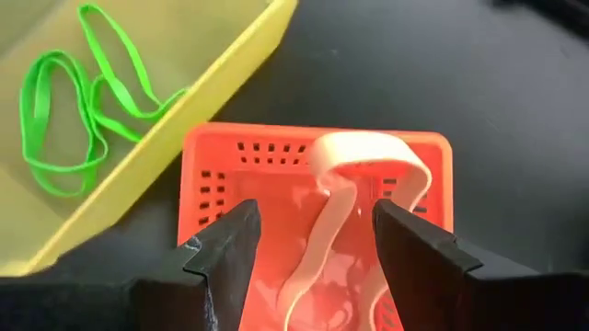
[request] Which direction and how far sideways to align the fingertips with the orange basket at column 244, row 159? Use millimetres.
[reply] Left: 36 millimeters.
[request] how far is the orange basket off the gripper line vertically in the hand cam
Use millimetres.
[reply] Up: 4 millimeters.
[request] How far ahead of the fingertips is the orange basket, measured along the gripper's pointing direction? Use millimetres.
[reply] 51 millimeters.
